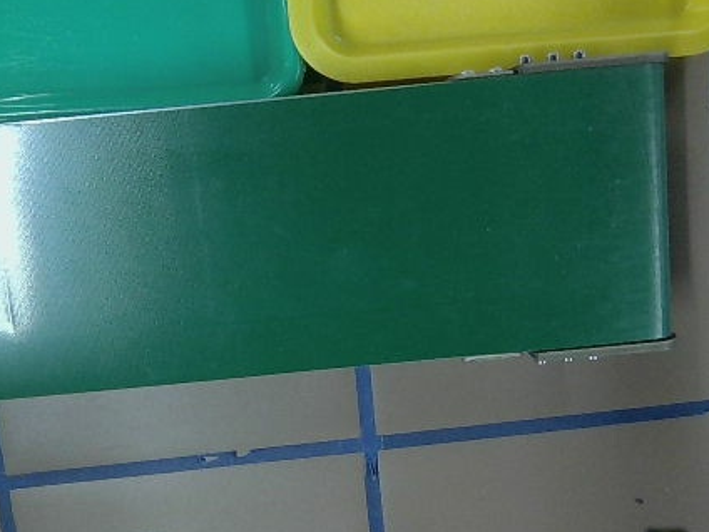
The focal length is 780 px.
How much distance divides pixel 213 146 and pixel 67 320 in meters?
0.12

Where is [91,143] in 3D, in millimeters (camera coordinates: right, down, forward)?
(-139, -65, 409)

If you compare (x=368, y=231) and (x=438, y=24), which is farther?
(x=438, y=24)

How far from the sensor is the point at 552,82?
41.3 centimetres

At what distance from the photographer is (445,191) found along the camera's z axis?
420 millimetres

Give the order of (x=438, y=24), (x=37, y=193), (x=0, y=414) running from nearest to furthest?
(x=37, y=193)
(x=438, y=24)
(x=0, y=414)

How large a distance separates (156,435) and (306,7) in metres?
0.29

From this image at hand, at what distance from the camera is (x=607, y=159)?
42.1 cm

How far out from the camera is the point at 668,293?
43.5cm

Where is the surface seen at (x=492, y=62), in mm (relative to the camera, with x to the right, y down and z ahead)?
(79, -116, 448)

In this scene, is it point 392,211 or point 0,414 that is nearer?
point 392,211

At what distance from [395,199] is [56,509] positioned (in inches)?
12.32

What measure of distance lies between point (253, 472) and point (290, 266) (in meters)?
0.17

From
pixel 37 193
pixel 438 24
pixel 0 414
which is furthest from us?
pixel 0 414

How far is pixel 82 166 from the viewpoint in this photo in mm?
411

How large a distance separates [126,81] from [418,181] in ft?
0.63

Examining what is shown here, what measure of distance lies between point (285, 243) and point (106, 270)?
0.10 m

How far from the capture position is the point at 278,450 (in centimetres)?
51.4

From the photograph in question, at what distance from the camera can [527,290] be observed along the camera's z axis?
0.43 m

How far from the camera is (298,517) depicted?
0.52 meters

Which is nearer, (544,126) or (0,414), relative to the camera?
(544,126)

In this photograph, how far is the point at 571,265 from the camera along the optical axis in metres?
0.43

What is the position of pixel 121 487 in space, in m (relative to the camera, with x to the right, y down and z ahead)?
(-0.155, 0.148, 0.515)
